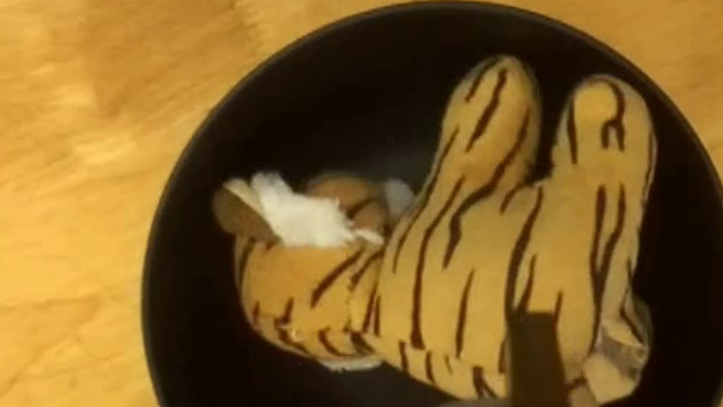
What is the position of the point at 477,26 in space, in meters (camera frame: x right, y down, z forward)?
(0.033, -0.049, 0.290)

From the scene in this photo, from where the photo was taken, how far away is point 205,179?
0.971 feet

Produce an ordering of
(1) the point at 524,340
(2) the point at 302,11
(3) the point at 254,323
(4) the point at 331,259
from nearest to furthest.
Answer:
1. (1) the point at 524,340
2. (4) the point at 331,259
3. (3) the point at 254,323
4. (2) the point at 302,11

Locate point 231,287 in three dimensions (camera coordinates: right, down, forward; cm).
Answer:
(-4.0, 2.7, 32.6)

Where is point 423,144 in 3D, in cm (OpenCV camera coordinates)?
(2.1, -1.9, 33.9)

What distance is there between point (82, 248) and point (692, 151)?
0.20 metres

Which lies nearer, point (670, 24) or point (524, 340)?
point (524, 340)

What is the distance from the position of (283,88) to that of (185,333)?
7.6 cm

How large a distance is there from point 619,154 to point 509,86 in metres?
0.04

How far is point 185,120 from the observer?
0.35m

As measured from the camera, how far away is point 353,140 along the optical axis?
0.33 meters

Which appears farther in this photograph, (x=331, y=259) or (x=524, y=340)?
(x=331, y=259)

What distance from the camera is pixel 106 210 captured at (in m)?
0.35

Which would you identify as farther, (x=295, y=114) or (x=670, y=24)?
(x=670, y=24)

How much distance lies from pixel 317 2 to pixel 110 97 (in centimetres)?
7.4

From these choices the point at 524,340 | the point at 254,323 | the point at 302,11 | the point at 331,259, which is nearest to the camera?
the point at 524,340

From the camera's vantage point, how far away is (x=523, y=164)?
0.28 meters

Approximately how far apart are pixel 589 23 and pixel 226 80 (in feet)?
0.41

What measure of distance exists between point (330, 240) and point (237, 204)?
29 millimetres

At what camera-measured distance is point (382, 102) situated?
0.33m

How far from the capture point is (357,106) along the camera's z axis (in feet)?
1.06

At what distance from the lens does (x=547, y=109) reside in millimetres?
300

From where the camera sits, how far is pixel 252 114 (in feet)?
0.96
